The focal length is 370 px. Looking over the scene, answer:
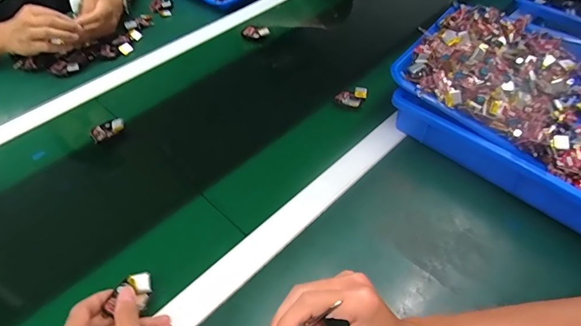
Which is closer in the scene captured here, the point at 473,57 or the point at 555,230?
the point at 555,230

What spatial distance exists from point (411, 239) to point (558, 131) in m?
0.247

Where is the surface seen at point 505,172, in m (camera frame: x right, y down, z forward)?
(0.267, 0.012, 0.477)

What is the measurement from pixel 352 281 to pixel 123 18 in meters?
0.748

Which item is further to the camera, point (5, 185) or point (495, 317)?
point (5, 185)

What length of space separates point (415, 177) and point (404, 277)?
0.149 meters

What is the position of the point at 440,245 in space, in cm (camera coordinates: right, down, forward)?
(17.7, 9.7, 45.2)

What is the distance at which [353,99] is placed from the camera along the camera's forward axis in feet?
2.045

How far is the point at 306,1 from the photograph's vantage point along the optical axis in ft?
3.076

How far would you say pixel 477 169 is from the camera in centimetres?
50.5

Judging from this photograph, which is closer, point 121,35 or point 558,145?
point 558,145

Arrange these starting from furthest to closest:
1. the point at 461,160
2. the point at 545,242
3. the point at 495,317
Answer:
the point at 461,160
the point at 545,242
the point at 495,317

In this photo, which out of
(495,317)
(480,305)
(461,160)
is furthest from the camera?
(461,160)

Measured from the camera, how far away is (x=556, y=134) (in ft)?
1.637

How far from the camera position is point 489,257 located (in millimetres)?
447

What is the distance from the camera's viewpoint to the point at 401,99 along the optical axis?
1.722 feet

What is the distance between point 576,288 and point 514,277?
0.066m

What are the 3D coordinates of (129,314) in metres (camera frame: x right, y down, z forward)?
(-0.155, 0.146, 0.354)

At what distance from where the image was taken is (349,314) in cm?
30.4

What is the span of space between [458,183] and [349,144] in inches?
7.49

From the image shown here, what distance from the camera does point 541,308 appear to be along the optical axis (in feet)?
1.191

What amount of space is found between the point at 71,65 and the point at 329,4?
23.98 inches

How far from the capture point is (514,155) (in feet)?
1.502
